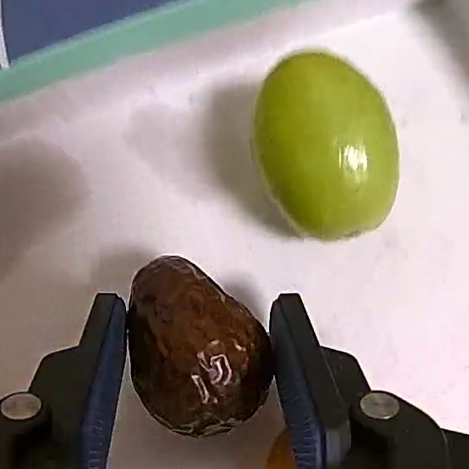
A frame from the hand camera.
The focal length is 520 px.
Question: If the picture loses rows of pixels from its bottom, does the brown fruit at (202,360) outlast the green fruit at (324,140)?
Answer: no

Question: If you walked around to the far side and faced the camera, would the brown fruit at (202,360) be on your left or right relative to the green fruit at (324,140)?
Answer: right

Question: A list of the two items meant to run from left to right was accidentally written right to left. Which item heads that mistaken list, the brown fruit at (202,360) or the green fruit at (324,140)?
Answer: the green fruit

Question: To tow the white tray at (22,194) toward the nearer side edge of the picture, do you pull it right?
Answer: no

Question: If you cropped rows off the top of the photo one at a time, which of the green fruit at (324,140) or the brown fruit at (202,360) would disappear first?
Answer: the green fruit

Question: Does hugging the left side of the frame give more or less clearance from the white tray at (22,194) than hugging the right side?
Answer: less

